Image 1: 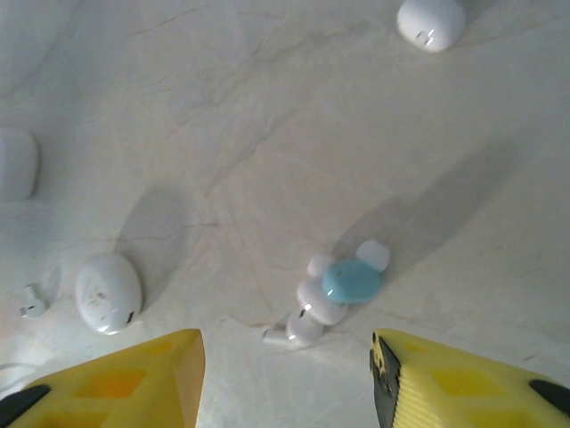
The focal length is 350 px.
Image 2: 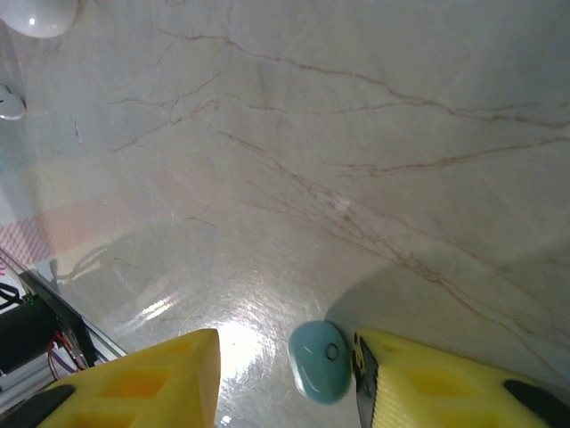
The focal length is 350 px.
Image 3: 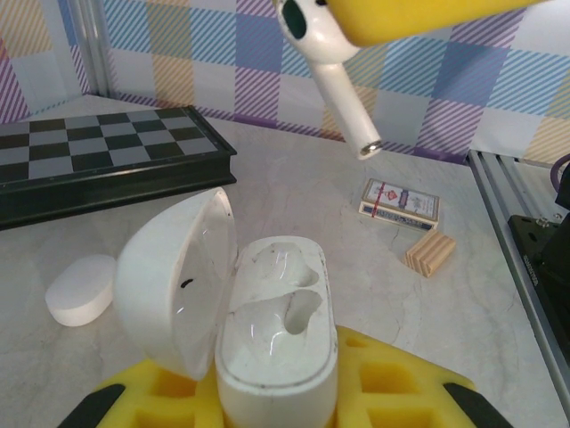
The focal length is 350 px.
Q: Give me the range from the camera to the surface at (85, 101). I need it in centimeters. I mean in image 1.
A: 23.8
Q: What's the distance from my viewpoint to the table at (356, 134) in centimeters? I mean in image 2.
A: 7.1
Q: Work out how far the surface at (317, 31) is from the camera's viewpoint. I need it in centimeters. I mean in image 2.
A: 6.8
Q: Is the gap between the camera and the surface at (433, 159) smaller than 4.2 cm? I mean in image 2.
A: No.
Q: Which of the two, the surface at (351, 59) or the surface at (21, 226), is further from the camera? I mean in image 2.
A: surface at (21, 226)
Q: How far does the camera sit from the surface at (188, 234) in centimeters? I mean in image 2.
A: 13.2
